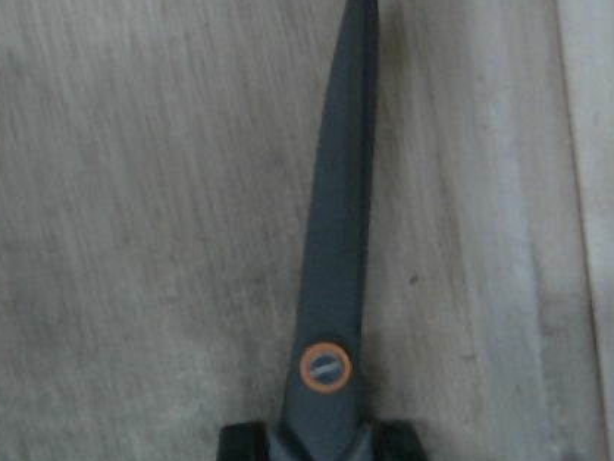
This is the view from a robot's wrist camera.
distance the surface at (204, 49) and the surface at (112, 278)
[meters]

0.053 meters.

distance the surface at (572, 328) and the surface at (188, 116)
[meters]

0.085 meters.

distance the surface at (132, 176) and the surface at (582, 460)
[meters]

0.102 meters.

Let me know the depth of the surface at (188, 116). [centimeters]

14.3 centimeters.

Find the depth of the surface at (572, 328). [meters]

0.120 meters.

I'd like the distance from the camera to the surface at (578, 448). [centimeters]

12.4 centimeters.

